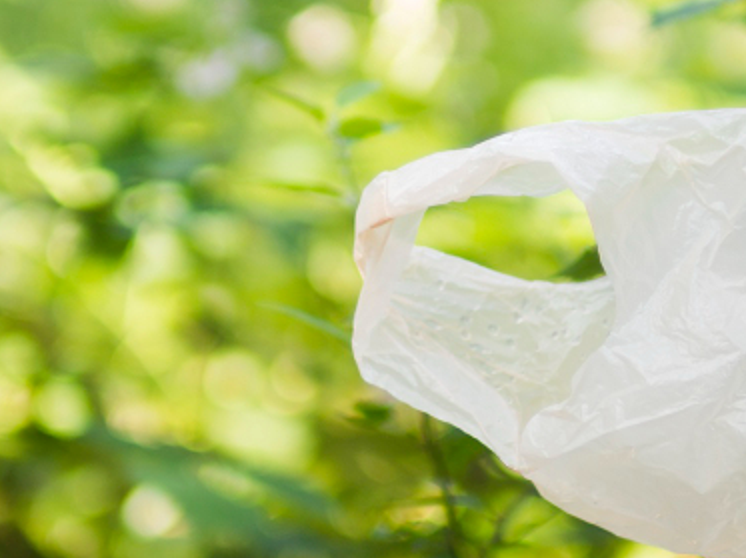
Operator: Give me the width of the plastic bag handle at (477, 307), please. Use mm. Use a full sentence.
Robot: To fit around the plastic bag handle at (477, 307), the fingers should spread 87 mm.
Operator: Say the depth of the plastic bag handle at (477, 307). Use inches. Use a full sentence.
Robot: In camera coordinates, the plastic bag handle at (477, 307) has a depth of 23 in.
